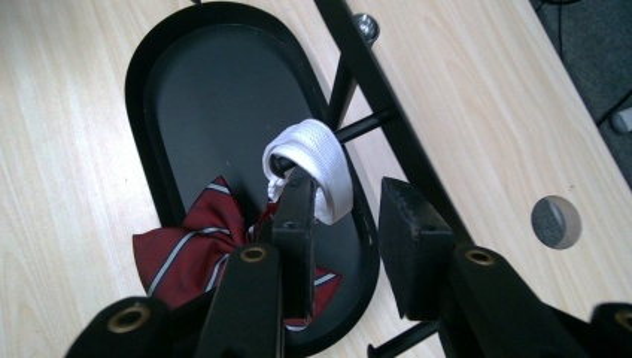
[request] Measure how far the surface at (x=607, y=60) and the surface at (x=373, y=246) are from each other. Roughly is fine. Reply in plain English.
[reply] A string stretched from the surface at (x=607, y=60) to the surface at (x=373, y=246) would measure 54 inches.
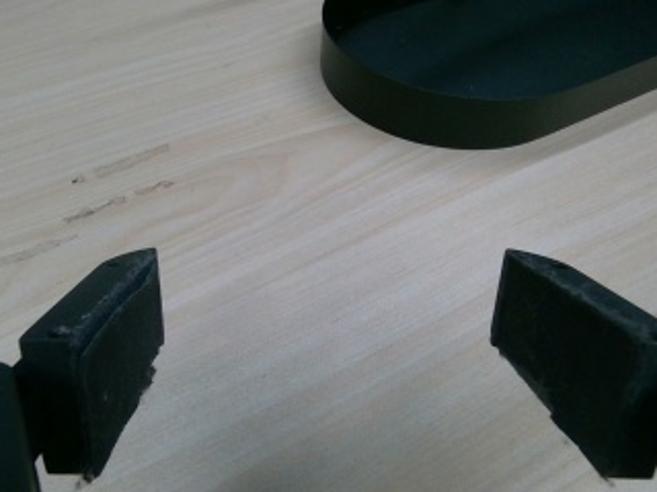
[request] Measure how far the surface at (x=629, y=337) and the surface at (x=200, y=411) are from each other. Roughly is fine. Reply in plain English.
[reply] A string stretched from the surface at (x=629, y=337) to the surface at (x=200, y=411) would measure 5 inches.
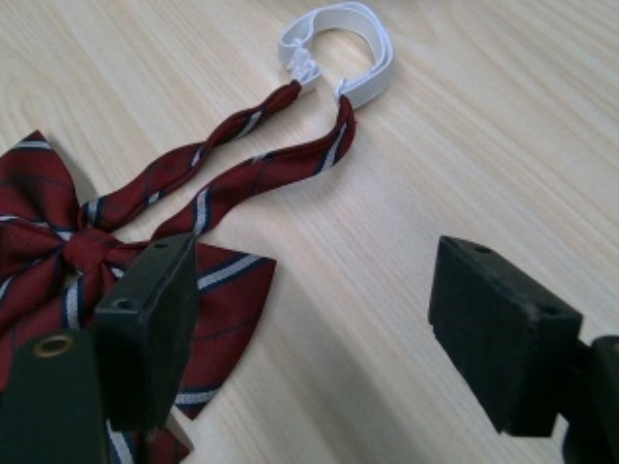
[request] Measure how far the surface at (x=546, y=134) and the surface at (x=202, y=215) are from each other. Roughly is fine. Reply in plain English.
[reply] A string stretched from the surface at (x=546, y=134) to the surface at (x=202, y=215) would measure 6 inches.
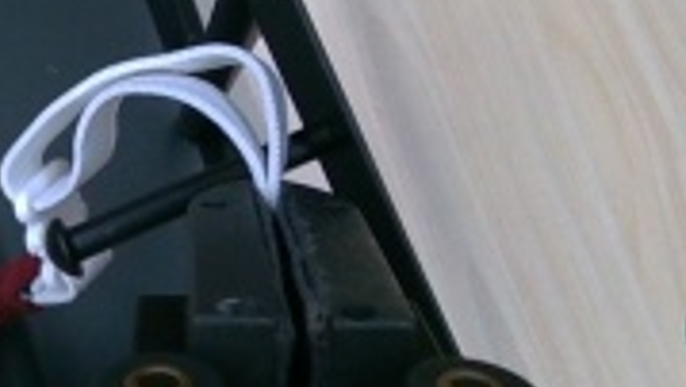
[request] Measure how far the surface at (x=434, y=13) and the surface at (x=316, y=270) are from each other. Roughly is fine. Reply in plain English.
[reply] A string stretched from the surface at (x=434, y=13) to the surface at (x=316, y=270) would measure 10 inches.
